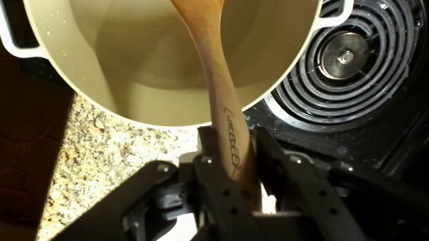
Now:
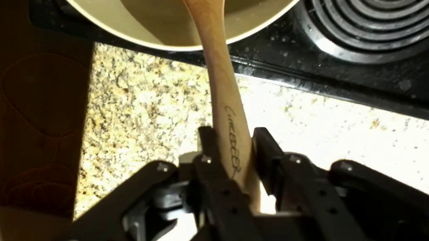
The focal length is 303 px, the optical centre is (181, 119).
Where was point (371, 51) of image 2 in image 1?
[317, 123]
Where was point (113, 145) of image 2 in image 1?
[84, 178]
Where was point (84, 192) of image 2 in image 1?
[49, 219]
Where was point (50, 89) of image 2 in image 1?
[16, 95]
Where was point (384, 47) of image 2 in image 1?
[327, 121]
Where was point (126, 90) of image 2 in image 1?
[102, 130]
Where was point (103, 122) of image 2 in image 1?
[76, 157]
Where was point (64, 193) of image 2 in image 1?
[20, 200]
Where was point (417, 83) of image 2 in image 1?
[351, 150]
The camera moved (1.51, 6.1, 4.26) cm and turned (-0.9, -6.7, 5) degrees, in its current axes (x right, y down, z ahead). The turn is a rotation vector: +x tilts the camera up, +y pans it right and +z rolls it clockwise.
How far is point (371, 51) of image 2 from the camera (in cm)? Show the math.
Same point in image 1: (317, 123)
Lens distortion: small
Without the rotation = (317, 123) rotated by (0.9, 6.7, -5) degrees = (362, 104)
Disparity in y = 104 - 51 = 53 px
Pixels from centre = 104 - 119 = -15 px
Depth = (focal length × move down - pixels from centre × move ahead) / disparity = (303 × 6.1 - (-15) × 4.26) / 53 = (1848.3 - (-63.9)) / 53 = 1912.2 / 53 = 36.1 cm
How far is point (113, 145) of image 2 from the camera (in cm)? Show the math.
Same point in image 1: (84, 178)
Lens distortion: small
Without the rotation = (84, 178) rotated by (0.9, 6.7, -5) degrees = (127, 178)
Disparity in y = 178 - 145 = 33 px
Pixels from centre = 178 - 119 = 59 px
Depth = (focal length × move down - pixels from centre × move ahead) / disparity = (303 × 6.1 - 59 × 4.26) / 33 = (1848.3 - 251.34) / 33 = 1596.96 / 33 = 48.4 cm
